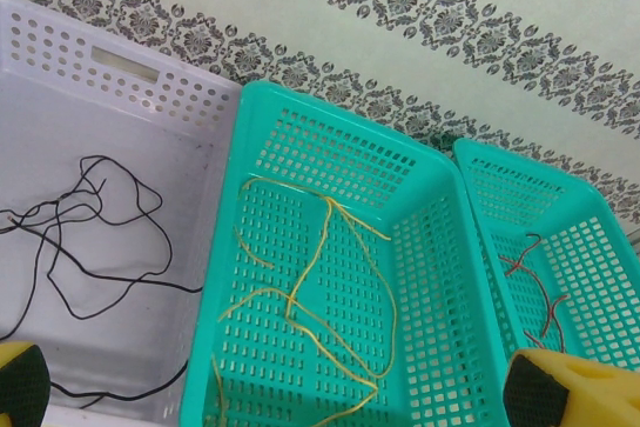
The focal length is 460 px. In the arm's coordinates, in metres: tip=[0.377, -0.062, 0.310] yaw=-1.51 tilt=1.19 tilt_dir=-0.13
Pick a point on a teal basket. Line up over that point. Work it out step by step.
Teal basket: pixel (435, 420)
Where the gripper would land: below the picture
Gap right in the picture ≈ 0.272 m
Gap up in the picture ≈ 0.075 m
Picture right, in the arm's axes = (cos(yaw), sin(yaw)) = (cos(-1.51), sin(-1.51)) = (0.061, -0.998)
Picture up, in the arm's axes = (-sin(yaw), cos(yaw)) = (0.998, 0.061)
Move = gap right × picture right + gap up × picture up = 0.272 × (0.061, -0.998) + 0.075 × (0.998, 0.061) = (0.091, -0.267) m
New position = tip + move = (0.377, -0.062) + (0.091, -0.267) = (0.468, -0.329) m
Length of the move = √(0.091² + (-0.267)²) = 0.282 m
Lined up before the move (within 0.02 m)? 0.282 ≥ 0.02, so no
